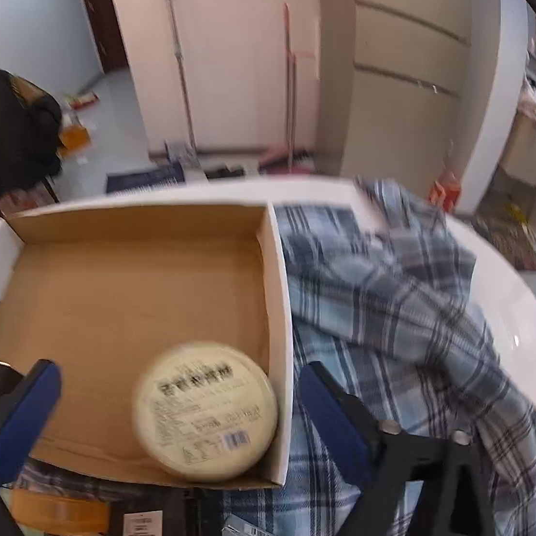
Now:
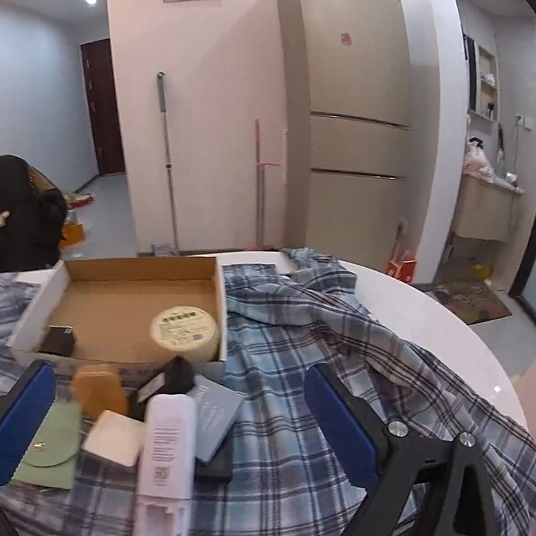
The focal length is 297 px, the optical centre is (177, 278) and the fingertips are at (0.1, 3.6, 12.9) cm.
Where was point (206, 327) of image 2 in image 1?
[255, 410]
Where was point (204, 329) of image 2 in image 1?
[251, 417]
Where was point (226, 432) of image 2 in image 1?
out of view
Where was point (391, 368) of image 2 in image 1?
[503, 451]
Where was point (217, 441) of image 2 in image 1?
out of view
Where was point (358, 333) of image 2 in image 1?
[485, 393]
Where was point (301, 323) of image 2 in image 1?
[408, 355]
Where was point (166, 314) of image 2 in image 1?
[168, 372]
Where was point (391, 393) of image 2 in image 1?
[486, 478]
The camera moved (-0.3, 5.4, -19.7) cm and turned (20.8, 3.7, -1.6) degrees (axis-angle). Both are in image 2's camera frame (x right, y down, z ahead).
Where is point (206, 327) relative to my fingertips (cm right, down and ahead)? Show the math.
In image 1: (255, 410)
Lens distortion: large, but it has little effect on this depth
With the camera's turn undone = (255, 410) rotated by (-20.8, -3.7, 1.6) degrees = (247, 571)
Shift in y = 571 − 327 = 244 px
Pixels from centre = 571 − 278 = 293 px
Depth = (focal length × move down − pixels from centre × move ahead) / shift = (297 × 5.4 − 293 × (-19.7)) / 244 = (1603.8 − (-5772.1)) / 244 = 7375.9 / 244 = 30.2 cm
Right of the camera = (x − centre x) × depth / focal length = (206 − 177) × 30.2 / 297 = 2.9 cm
Down from the camera = (y − centre y) × depth / focal length = (327 − 278) × 30.2 / 297 = 5.0 cm
Offset = (right, down, depth) − fingertips = (2.9, 5.0, 30.2) − (0.1, 3.6, 12.9) = (2.8, 1.4, 17.3) cm
Between the fingers? no
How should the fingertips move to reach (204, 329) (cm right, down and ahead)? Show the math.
In image 1: (251, 417)
Lens distortion: large, but it has little effect on this depth
With the camera's turn undone = (251, 417) rotated by (-20.8, -3.7, 1.6) degrees = (243, 583)
Shift in y = 583 − 329 = 254 px
Pixels from centre = 583 − 278 = 305 px
Depth = (focal length × move down − pixels from centre × move ahead) / shift = (297 × 5.4 − 305 × (-19.7)) / 254 = (1603.8 − (-6008.5)) / 254 = 7612.3 / 254 = 30.0 cm
Right of the camera = (x − centre x) × depth / focal length = (204 − 177) × 30.0 / 297 = 2.7 cm
Down from the camera = (y − centre y) × depth / focal length = (329 − 278) × 30.0 / 297 = 5.2 cm
Offset = (right, down, depth) − fingertips = (2.7, 5.2, 30.0) − (0.1, 3.6, 12.9) = (2.6, 1.6, 17.1) cm
Between the fingers? no
